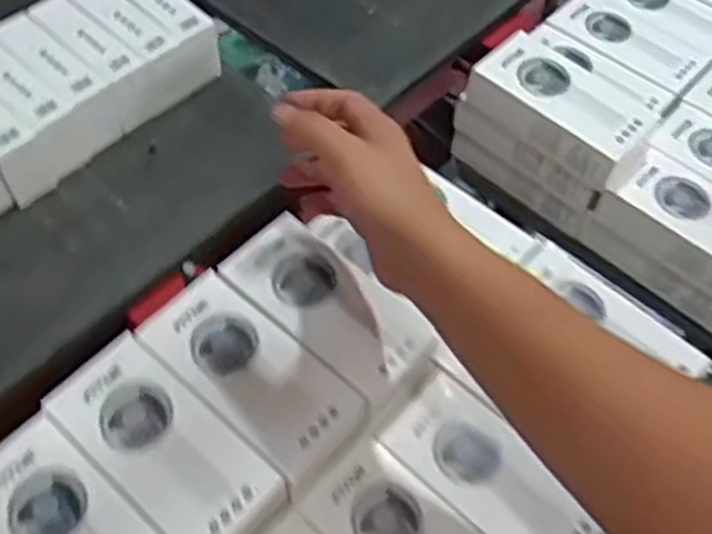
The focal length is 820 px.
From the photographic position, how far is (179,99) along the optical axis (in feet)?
2.634

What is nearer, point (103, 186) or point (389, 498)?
point (389, 498)

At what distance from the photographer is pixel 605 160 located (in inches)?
25.40

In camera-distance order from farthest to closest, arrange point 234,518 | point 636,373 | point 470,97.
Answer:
point 470,97 → point 234,518 → point 636,373

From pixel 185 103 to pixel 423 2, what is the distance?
303 millimetres

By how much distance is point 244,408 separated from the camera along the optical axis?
51.0cm

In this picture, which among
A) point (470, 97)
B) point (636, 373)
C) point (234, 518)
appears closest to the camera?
point (636, 373)

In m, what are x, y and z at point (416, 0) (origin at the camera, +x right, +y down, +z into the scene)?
(0.069, -0.302, 0.921)

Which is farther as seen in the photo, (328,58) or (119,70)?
(328,58)

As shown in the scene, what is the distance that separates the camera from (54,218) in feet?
2.396

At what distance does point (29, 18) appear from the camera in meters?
0.782

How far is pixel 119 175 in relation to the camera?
0.767 metres

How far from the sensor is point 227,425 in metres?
0.502

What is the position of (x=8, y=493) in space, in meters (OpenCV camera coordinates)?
(-0.198, 0.129, 0.469)

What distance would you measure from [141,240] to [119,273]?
0.119 ft

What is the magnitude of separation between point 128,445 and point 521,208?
432 mm

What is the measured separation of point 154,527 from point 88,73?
1.466 feet

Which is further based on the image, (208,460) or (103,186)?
(103,186)

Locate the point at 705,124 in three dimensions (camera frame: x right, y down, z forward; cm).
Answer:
(30.1, -12.3, 71.2)

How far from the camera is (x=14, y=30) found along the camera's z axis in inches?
30.44

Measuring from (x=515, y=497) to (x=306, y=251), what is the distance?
211 mm

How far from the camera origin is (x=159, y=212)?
2.392ft

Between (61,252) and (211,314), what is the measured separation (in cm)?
23.0
